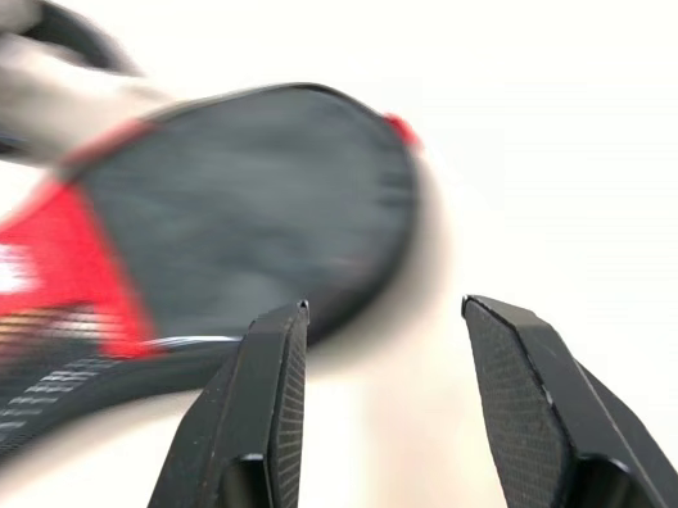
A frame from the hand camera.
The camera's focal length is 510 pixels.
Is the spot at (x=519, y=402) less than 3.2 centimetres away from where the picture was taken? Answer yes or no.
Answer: No.
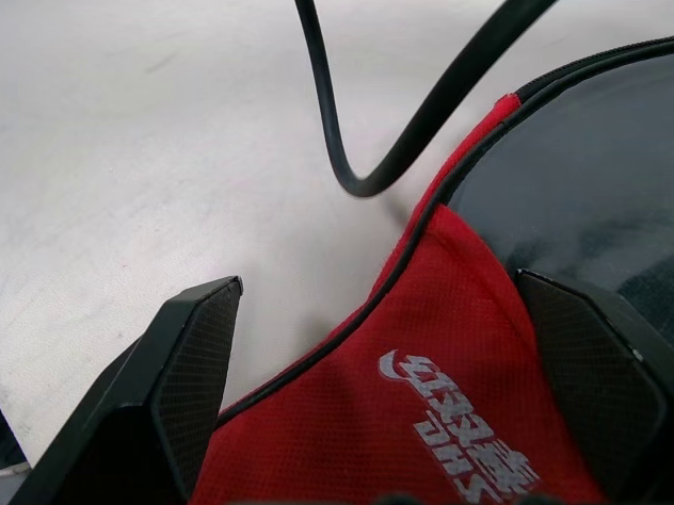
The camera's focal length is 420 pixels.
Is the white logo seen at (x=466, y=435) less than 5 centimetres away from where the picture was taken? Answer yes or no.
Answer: No.
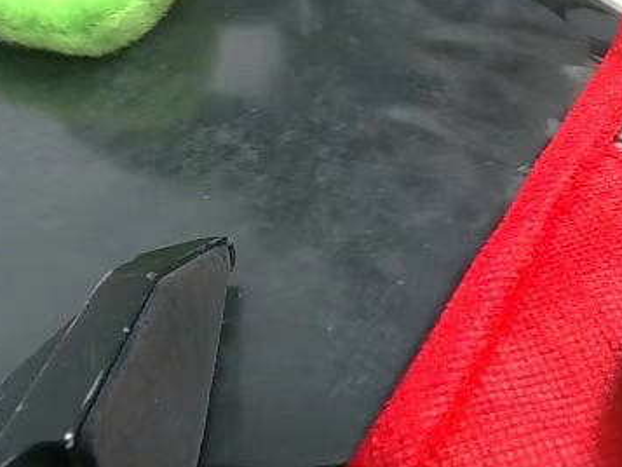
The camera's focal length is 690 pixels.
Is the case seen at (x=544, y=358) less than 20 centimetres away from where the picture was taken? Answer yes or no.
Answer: Yes.
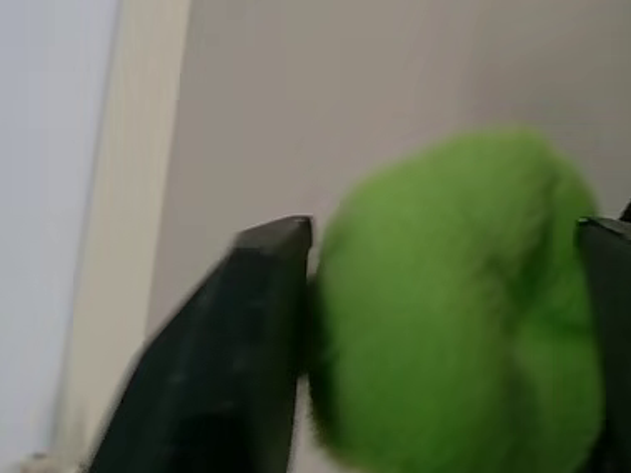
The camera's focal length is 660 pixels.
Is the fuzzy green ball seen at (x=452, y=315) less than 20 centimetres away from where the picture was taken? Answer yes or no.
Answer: Yes.
